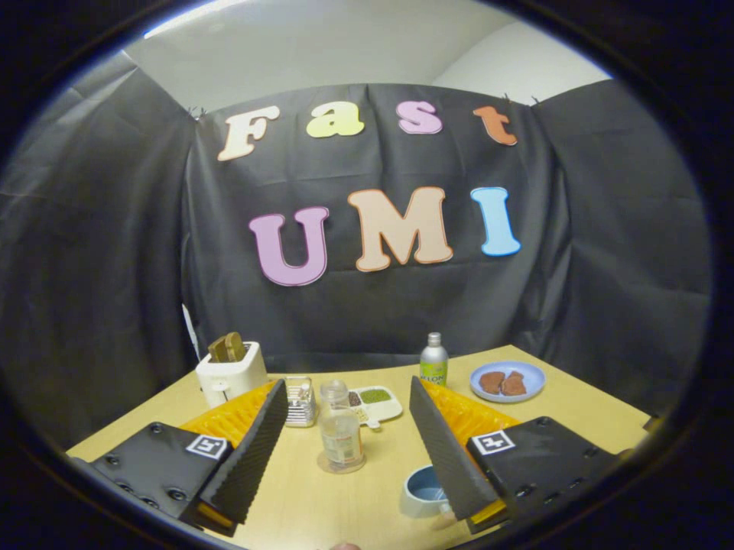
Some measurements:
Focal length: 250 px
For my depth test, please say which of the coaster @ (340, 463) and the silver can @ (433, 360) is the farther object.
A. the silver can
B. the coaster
A
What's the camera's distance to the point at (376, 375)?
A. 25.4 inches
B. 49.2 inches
A
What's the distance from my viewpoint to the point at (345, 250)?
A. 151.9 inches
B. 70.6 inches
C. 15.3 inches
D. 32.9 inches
D
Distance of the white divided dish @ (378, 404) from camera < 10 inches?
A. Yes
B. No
B
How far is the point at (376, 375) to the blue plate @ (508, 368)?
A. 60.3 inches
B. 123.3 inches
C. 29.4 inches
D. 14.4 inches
D
